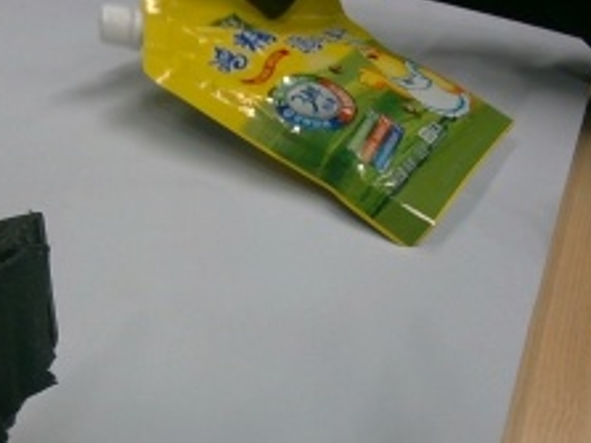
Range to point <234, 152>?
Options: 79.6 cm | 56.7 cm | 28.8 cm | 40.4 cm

28.8 cm

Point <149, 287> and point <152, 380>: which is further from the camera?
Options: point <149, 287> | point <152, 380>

point <149, 287>

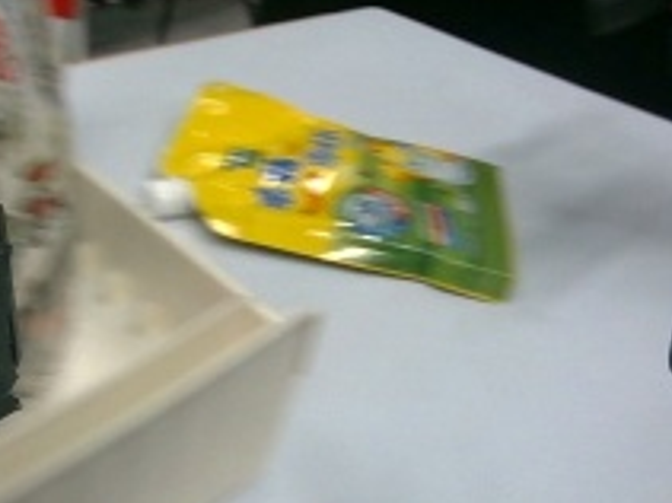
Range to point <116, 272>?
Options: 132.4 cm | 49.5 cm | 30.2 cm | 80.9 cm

30.2 cm

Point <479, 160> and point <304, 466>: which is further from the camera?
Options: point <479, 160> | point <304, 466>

point <479, 160>

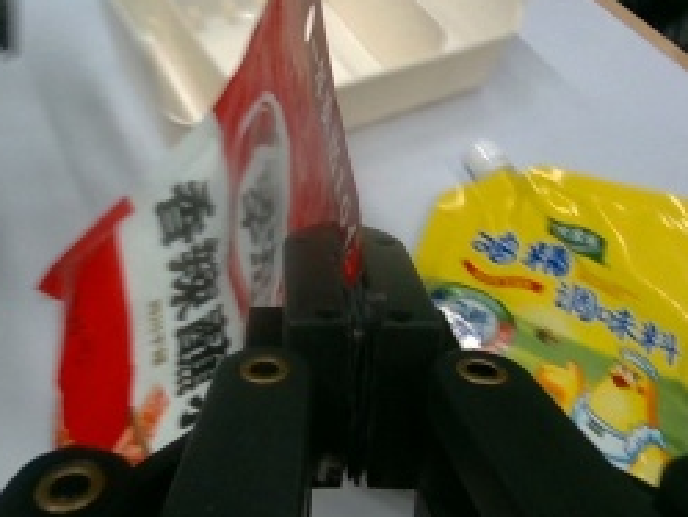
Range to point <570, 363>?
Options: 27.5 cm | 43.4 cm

27.5 cm

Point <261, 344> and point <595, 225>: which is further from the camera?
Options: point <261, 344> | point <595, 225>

point <595, 225>

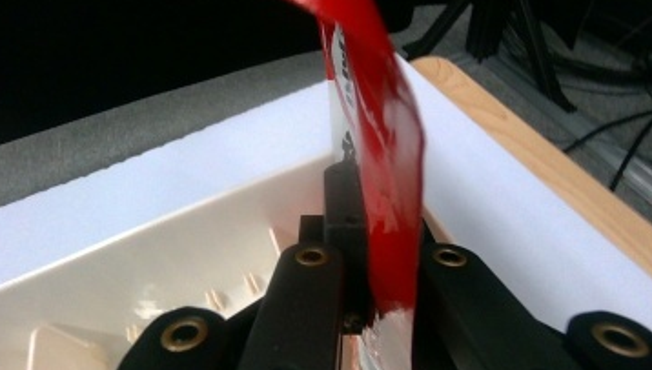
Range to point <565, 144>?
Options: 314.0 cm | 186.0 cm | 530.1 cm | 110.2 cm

110.2 cm

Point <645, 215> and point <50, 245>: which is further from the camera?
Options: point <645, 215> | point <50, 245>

point <645, 215>

